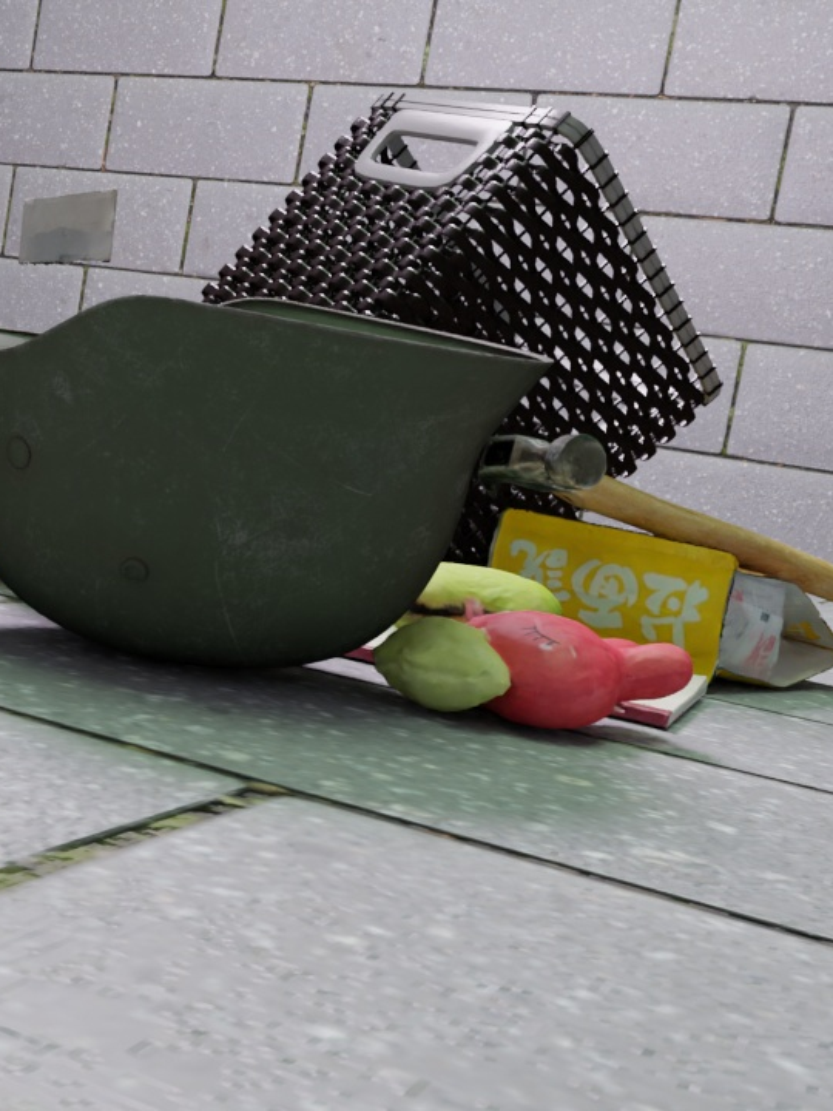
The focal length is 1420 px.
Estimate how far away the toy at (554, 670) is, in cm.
59.5
